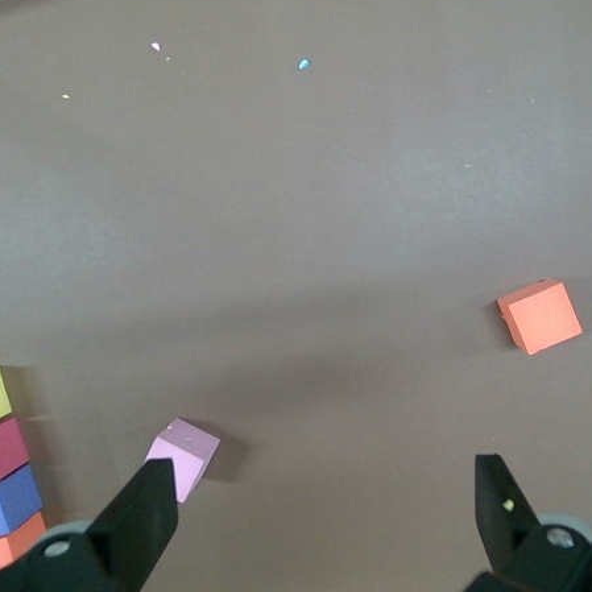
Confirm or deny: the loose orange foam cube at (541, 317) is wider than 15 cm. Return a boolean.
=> False
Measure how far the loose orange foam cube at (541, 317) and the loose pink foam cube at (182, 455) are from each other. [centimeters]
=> About 42.6 cm, straight-line.
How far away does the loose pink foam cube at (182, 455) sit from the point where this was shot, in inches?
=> 22.7 in.
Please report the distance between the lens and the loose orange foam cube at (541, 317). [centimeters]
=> Somewhere near 53.9 cm.
